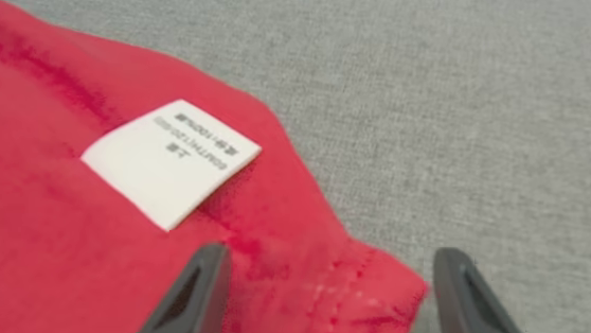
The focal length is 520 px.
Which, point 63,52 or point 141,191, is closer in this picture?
point 141,191

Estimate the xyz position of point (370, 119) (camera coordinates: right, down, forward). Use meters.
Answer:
(0.022, -0.014, 0.156)

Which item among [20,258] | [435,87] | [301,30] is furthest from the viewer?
[301,30]

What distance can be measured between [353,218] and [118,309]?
57 mm

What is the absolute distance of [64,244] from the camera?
109 millimetres

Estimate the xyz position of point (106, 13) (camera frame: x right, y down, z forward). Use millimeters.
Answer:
(-70, -56, 207)

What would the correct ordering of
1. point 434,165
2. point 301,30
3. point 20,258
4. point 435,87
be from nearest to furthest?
point 20,258 → point 434,165 → point 435,87 → point 301,30

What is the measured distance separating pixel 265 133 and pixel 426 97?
0.190 ft

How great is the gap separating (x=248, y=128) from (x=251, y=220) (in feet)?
0.093

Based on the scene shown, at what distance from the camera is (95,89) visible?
137mm

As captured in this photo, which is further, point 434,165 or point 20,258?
point 434,165

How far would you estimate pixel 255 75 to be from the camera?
174mm

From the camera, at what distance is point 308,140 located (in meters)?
0.150

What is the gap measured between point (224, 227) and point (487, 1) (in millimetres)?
166

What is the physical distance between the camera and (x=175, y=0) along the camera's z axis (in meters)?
0.215

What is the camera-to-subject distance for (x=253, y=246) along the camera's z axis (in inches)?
4.45

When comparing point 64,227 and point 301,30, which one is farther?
point 301,30

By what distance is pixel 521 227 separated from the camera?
0.125 meters

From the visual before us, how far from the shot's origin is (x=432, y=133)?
0.152m

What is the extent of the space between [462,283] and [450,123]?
76 millimetres

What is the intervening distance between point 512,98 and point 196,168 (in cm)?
10.4

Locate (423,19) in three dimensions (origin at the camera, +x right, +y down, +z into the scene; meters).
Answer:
(0.049, -0.056, 0.205)

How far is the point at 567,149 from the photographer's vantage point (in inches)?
5.75
